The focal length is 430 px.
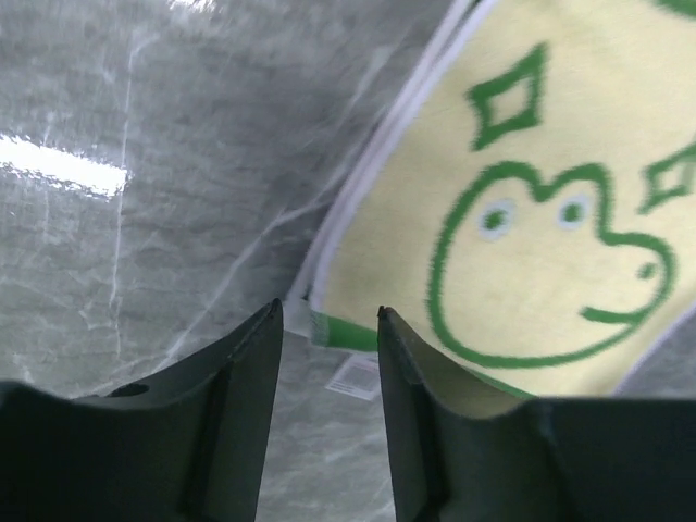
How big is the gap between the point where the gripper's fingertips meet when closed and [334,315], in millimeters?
50

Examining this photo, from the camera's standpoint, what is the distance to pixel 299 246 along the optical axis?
7.10 inches

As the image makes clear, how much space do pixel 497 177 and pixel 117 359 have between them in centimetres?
18.0

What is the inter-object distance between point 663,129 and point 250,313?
0.719ft

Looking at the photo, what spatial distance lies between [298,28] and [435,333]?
0.492ft

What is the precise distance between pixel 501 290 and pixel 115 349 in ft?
0.595

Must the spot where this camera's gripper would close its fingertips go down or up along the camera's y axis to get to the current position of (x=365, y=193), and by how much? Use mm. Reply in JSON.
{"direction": "up", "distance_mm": 47}

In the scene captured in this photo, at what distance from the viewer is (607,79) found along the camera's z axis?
18.6 cm

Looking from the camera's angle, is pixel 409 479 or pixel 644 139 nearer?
pixel 409 479

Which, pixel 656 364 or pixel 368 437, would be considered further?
pixel 656 364

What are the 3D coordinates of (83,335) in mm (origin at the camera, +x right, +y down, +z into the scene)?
(-105, 29, 168)

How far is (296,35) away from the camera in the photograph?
146 millimetres

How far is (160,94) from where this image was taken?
14.1cm

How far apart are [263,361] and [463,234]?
0.391ft

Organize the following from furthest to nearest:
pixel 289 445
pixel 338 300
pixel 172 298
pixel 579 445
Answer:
1. pixel 289 445
2. pixel 338 300
3. pixel 172 298
4. pixel 579 445

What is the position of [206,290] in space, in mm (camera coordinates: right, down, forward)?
(-58, 11, 176)

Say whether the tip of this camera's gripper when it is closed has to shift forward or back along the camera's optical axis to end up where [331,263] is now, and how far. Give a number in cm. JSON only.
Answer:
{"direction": "forward", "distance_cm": 3.9}

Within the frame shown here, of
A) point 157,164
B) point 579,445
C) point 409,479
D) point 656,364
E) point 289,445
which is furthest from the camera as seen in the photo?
point 656,364

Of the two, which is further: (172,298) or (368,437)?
(368,437)

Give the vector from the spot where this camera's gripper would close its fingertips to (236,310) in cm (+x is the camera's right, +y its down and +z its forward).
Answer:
(-4.2, 0.2, 3.4)

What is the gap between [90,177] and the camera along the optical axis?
14.5 centimetres

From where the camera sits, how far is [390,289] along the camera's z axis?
0.200 meters

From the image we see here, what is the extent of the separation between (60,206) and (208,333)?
2.93 inches

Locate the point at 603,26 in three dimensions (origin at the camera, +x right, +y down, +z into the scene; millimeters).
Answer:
(106, -98, 173)

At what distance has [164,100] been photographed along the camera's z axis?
0.142m

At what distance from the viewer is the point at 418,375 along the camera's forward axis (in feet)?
0.281

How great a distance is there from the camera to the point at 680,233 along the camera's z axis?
0.793ft
